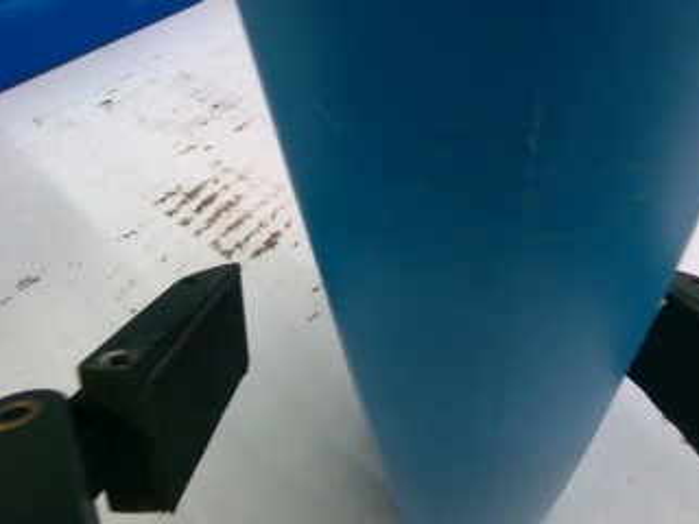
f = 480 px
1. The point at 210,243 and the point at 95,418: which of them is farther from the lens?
point at 210,243
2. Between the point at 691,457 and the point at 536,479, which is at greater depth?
point at 691,457
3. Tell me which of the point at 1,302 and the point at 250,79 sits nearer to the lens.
point at 1,302
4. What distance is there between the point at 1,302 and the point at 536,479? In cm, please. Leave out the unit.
21.7
